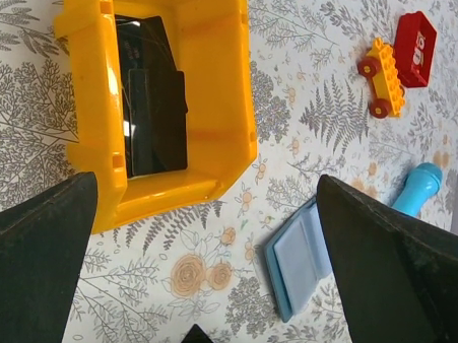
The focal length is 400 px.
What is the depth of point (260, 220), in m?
0.43
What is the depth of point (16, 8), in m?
0.27
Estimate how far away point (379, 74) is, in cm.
54.1
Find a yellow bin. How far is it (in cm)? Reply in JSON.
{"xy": [218, 141], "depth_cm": 32.5}
